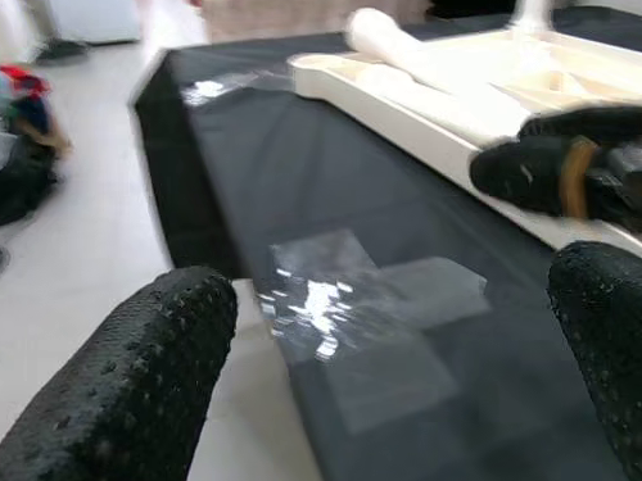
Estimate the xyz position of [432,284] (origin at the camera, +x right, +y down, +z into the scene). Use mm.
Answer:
(65, 25, 304)

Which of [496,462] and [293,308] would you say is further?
[293,308]

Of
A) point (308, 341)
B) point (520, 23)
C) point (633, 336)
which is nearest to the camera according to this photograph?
point (633, 336)

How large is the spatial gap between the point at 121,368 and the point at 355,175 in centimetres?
36.5

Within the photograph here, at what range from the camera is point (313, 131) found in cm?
49.7

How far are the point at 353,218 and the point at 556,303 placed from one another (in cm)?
27.2

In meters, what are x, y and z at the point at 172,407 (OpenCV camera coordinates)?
(-0.020, 0.023, 0.075)

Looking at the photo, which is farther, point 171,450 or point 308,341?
point 308,341

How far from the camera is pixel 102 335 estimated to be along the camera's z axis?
0.07m

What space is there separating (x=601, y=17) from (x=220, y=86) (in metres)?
0.70

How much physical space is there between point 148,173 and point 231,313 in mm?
819

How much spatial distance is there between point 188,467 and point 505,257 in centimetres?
27.6

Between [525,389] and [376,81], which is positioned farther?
[376,81]

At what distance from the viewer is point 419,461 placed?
0.692 feet

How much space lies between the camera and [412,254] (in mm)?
330

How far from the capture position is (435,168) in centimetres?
41.5

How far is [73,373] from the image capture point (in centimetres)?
6.7

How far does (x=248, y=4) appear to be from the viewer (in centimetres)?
120.8

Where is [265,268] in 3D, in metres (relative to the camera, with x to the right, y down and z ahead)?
(-0.034, 0.017, 0.329)

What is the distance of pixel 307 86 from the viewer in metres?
0.57

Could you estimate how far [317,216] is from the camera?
1.229 feet

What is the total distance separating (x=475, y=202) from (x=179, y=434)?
335 millimetres

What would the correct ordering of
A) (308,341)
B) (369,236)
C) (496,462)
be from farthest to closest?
(369,236), (308,341), (496,462)
